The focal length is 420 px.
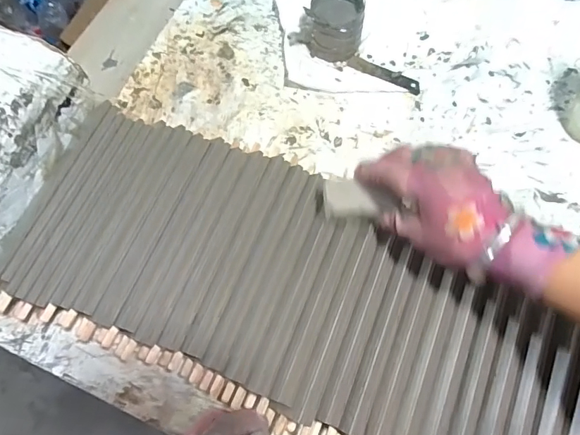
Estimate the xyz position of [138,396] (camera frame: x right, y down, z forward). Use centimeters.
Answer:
(-14.3, 16.9, 40.2)

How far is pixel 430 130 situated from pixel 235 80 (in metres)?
0.243

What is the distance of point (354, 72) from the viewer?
1.694 feet

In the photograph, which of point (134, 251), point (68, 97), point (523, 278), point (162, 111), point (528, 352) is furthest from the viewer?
point (162, 111)

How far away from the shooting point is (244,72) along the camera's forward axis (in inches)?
20.93

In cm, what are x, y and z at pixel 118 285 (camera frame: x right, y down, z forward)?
(-15.7, 6.3, 39.4)

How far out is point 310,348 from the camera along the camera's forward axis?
1.173 ft

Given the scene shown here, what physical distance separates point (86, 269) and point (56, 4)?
3.295ft

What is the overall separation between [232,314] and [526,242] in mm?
242

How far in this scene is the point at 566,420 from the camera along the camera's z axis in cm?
32.0

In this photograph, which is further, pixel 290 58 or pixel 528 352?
pixel 290 58

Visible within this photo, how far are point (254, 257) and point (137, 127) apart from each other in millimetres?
189

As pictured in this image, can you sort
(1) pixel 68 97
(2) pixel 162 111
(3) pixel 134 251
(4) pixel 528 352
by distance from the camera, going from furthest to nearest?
(2) pixel 162 111
(1) pixel 68 97
(3) pixel 134 251
(4) pixel 528 352

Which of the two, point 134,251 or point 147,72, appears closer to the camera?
point 134,251

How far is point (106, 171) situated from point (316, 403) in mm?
300

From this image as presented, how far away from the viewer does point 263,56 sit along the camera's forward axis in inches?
21.18

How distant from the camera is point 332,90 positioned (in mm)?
510

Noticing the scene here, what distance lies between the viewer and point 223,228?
0.404 metres

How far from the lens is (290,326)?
36.6cm

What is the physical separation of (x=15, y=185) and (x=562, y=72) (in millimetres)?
631

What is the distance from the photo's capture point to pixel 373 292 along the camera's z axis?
0.373m

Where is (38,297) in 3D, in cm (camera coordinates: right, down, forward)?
(-22.8, 7.4, 39.6)

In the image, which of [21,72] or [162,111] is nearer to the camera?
[21,72]
